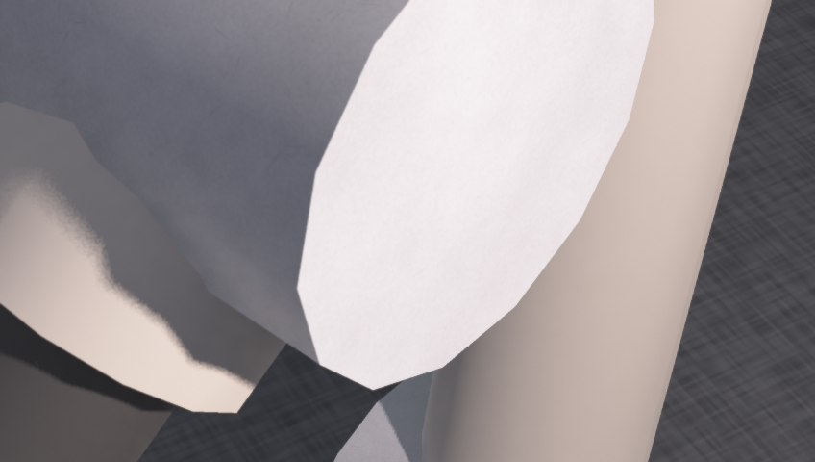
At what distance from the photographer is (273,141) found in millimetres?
344

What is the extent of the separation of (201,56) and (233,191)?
25mm

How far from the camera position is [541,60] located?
38.3 cm

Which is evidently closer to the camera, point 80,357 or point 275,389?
point 80,357

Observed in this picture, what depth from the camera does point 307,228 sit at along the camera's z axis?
34.5 cm

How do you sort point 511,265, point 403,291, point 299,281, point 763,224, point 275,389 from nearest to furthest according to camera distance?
point 299,281
point 403,291
point 511,265
point 275,389
point 763,224

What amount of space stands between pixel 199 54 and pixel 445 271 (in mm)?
71

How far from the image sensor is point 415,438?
0.736 m

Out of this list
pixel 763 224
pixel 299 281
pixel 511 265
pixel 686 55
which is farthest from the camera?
pixel 763 224

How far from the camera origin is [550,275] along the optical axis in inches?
25.20

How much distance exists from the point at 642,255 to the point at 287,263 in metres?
0.301

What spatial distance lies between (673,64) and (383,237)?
0.813 ft

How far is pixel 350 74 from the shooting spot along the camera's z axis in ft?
1.106

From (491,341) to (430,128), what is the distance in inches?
12.19

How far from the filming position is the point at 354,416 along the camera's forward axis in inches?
38.72

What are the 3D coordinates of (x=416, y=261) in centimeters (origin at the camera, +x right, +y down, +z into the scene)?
(0.2, 0.6, 38.1)

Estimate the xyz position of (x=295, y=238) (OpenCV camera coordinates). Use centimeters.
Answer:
(-2.0, 0.1, 34.8)

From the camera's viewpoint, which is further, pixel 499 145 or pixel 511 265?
pixel 511 265

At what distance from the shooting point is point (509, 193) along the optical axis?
0.399 meters

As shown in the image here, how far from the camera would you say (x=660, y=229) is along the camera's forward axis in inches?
24.88

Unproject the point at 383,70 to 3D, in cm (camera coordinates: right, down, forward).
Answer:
(-0.4, -2.7, 34.1)

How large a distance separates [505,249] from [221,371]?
0.063m
